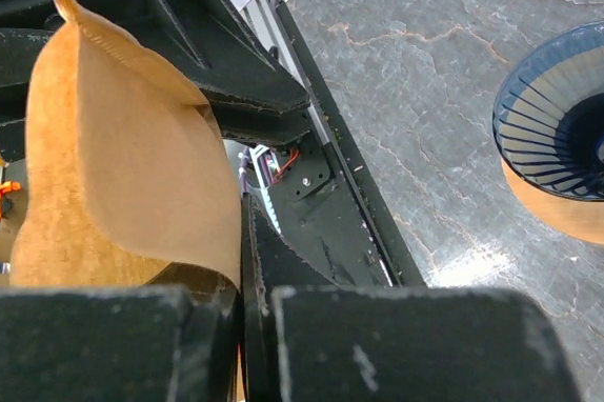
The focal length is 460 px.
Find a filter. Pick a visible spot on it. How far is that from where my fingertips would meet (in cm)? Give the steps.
Where the fingertips would meet: pixel (241, 204), depth ≈ 14.9 cm
Filter: pixel (595, 104), depth ≈ 26.6 cm
Forward = object depth − fingertip depth = 26.6 − 14.9 = 11.7 cm
Right of the fingertips ≈ 20.8 cm
Down from the fingertips ≈ -4.5 cm
Total distance = √(forward² + right² + down²) = √(11.7² + 20.8² + (-4.5)²) = 24.3 cm
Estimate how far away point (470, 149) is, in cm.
45.6
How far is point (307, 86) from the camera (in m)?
0.654
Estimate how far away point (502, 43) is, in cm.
46.4
